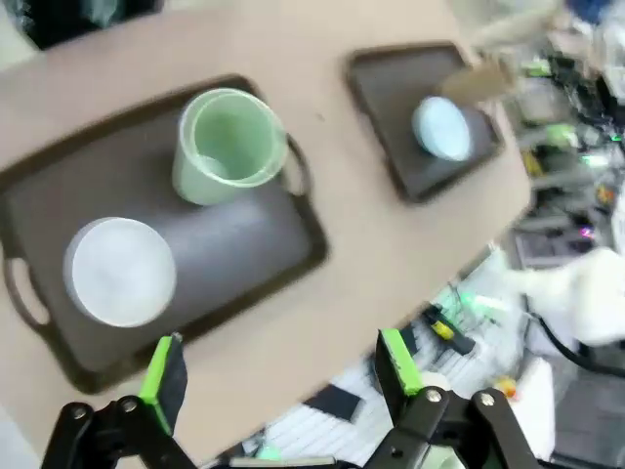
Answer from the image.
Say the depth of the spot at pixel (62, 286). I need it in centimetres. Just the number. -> 35
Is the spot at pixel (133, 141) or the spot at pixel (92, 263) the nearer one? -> spot at pixel (92, 263)
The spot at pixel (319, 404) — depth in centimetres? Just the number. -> 64
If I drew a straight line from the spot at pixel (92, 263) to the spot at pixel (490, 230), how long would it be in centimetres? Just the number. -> 75
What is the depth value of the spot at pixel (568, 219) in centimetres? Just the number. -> 182
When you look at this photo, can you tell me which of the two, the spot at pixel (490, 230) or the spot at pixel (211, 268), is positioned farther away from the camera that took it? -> spot at pixel (490, 230)
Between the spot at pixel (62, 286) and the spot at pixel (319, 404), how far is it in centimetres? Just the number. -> 50
